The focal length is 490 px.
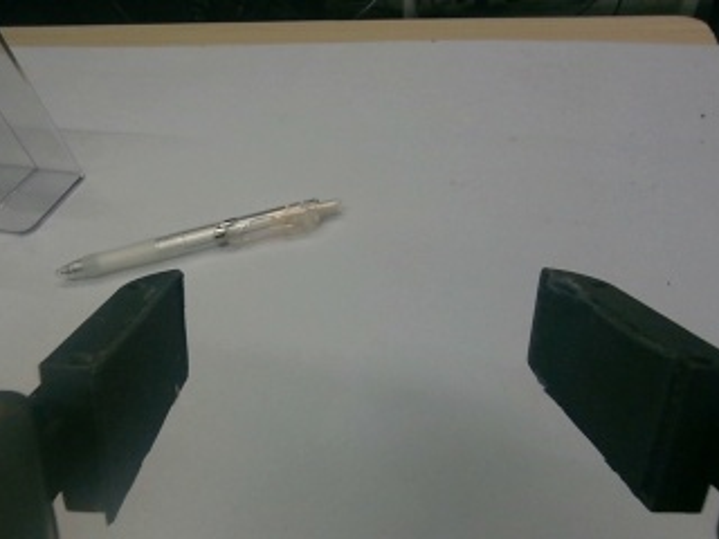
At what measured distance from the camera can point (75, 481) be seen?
0.06 meters

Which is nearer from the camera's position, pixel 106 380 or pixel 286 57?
pixel 106 380

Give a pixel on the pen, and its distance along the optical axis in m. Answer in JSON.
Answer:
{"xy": [196, 239], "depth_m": 0.241}

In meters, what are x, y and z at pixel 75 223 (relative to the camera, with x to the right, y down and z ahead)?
(-0.166, -0.027, 0.271)

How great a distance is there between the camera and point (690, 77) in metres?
0.31

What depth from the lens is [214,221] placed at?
0.859 feet

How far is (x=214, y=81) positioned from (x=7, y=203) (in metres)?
0.17

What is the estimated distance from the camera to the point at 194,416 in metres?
0.19

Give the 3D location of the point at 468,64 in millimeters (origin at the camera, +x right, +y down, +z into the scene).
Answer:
(75, -143, 348)

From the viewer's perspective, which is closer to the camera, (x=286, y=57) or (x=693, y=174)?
(x=693, y=174)

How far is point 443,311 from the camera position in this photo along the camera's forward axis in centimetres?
21.3

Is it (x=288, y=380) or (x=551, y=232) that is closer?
(x=288, y=380)

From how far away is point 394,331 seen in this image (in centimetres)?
20.8

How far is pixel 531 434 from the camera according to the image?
0.18 meters

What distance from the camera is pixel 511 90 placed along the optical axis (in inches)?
12.60

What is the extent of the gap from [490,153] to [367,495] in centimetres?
19.5

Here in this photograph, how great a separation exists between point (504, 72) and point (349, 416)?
0.26 meters

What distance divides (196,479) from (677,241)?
0.739ft
